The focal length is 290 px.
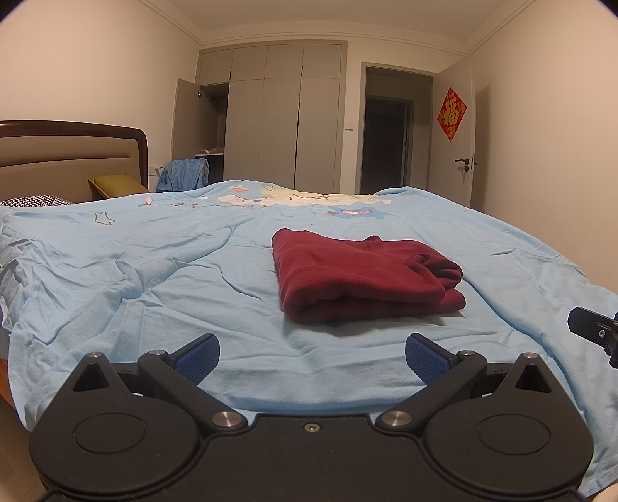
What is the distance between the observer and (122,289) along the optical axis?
0.853 feet

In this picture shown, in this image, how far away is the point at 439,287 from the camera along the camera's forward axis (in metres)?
0.307

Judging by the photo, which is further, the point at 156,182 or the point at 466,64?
the point at 156,182

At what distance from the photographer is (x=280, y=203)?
119.0cm

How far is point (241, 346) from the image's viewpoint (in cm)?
23.2

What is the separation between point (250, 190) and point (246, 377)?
5.168 feet

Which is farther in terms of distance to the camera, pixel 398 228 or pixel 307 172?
pixel 307 172

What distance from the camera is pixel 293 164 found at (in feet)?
9.745

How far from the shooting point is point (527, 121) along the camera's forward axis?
166.6 cm

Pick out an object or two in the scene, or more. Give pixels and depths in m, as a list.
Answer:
- dark red garment (359, 278): 0.290 m
- wrinkled light-blue sheet (155, 278): 0.303 m
- red diamond-shaped decoration (451, 114): 2.347 m

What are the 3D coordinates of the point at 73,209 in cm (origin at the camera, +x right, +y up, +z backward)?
(-73.5, 17.1, -63.3)

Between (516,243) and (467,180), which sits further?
(467,180)

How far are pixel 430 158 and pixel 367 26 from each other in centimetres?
177.1

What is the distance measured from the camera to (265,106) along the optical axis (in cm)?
279.6

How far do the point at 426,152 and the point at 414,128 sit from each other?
0.416 metres

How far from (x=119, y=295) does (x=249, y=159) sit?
3.007 m

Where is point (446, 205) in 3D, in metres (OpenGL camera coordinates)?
(0.571, 0.263, -1.166)

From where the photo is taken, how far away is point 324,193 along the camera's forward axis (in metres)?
3.060
